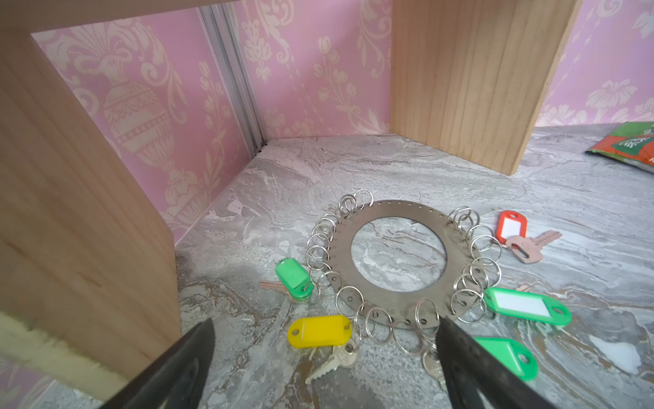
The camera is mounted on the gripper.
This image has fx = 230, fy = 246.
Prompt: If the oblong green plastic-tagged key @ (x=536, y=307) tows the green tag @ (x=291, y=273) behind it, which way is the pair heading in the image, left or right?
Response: right

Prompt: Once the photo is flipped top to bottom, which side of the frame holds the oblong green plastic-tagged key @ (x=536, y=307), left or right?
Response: right

